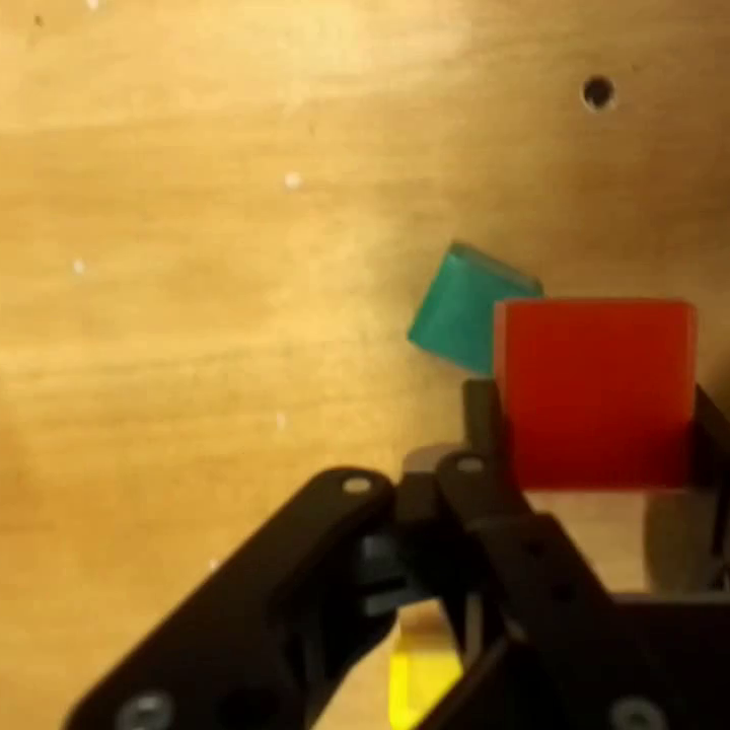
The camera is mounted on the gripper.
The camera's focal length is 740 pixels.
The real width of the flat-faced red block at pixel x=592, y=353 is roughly 39 millimetres.
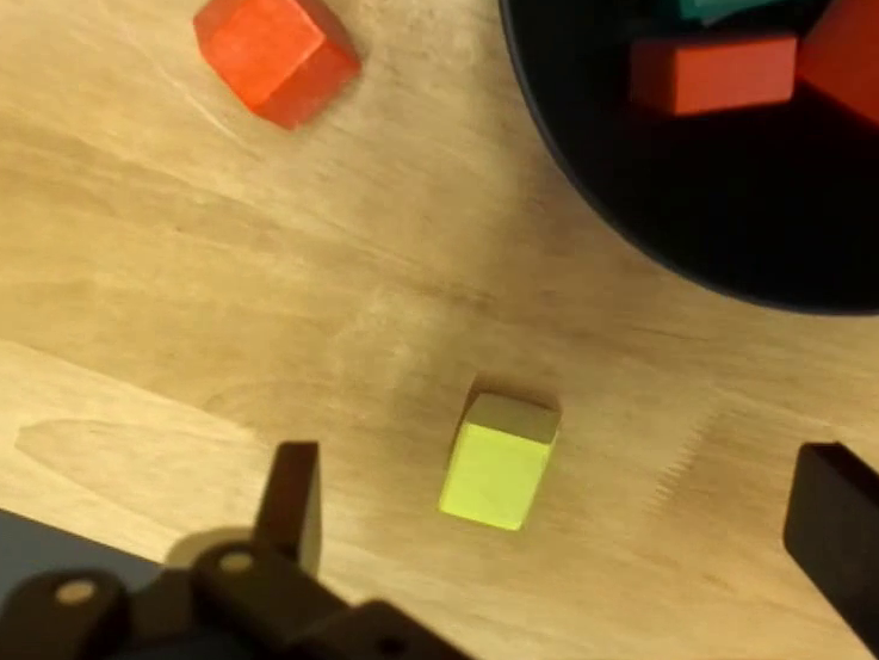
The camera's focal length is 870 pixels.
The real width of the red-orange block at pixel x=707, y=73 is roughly 17 millimetres.
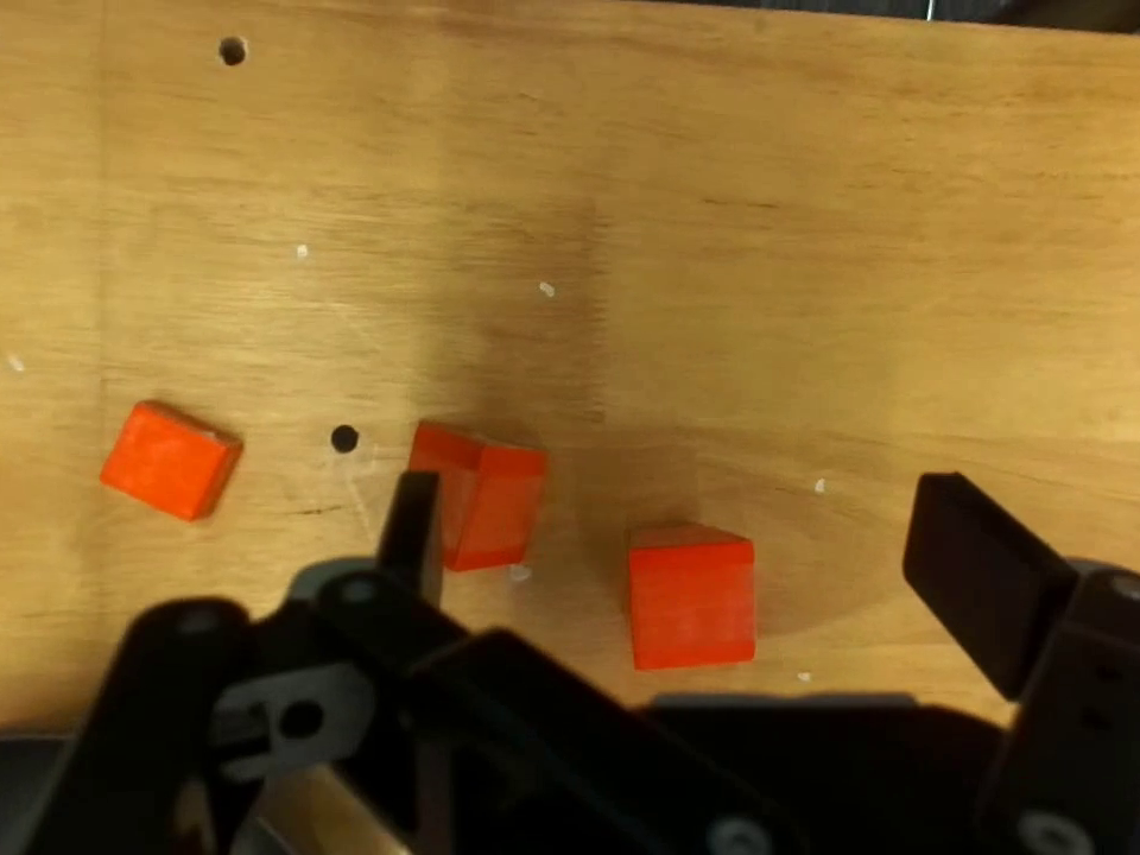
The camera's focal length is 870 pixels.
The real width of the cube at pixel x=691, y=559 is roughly 40 millimetres.
